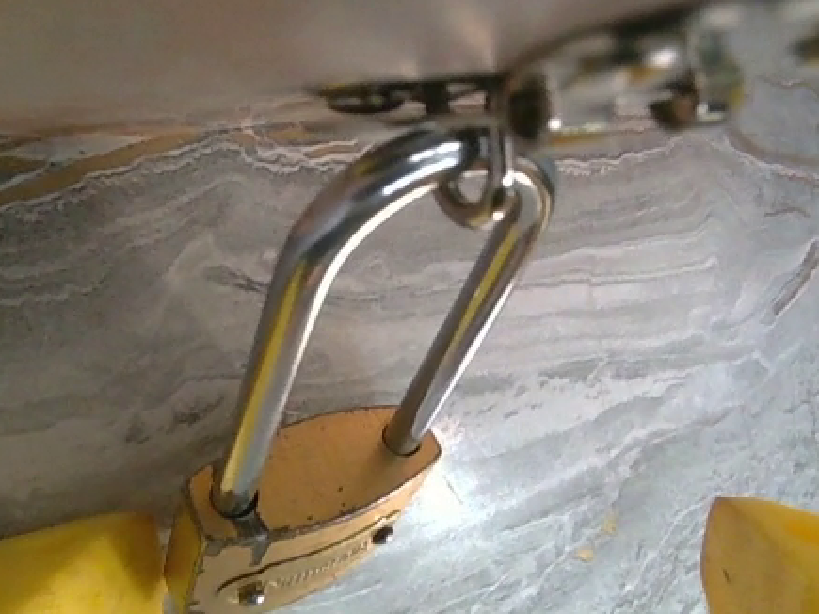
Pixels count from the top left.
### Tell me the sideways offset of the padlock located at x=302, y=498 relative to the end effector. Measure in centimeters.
Seen from the wrist camera, the padlock is offset from the fingertips by 1.5 centimetres to the left.

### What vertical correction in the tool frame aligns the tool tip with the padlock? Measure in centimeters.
The up/down move of the end effector in its own frame that lines it up with the padlock is 0.8 centimetres up.

